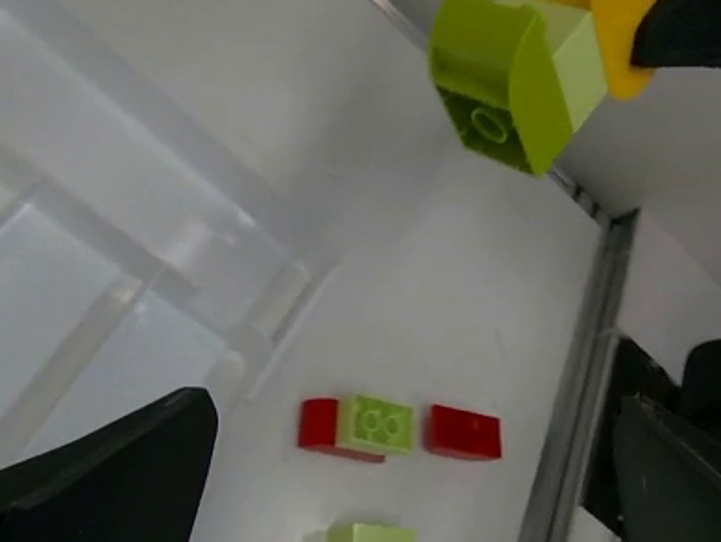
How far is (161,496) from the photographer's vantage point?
4.94 inches

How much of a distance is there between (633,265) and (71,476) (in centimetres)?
73.9

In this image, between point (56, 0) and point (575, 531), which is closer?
point (56, 0)

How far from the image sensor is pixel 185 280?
0.438m

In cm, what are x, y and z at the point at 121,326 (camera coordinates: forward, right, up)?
(43.6, -13.8, -3.3)

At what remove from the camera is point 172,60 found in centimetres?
53.9

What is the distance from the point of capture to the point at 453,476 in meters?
0.526

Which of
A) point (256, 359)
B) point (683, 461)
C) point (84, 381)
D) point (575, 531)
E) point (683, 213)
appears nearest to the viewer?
point (683, 461)

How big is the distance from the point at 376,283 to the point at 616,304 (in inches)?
11.15

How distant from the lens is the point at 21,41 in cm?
48.0

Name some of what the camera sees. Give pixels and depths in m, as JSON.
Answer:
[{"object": "green brick", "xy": [513, 78], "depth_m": 0.196}]

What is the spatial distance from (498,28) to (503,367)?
1.438 ft

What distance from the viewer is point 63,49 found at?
0.492 metres

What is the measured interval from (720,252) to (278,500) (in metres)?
0.628

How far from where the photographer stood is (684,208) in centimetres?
79.9

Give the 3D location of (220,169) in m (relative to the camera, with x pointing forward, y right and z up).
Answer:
(0.499, -0.091, 0.067)

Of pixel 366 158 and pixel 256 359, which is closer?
pixel 256 359

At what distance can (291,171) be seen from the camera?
0.558m
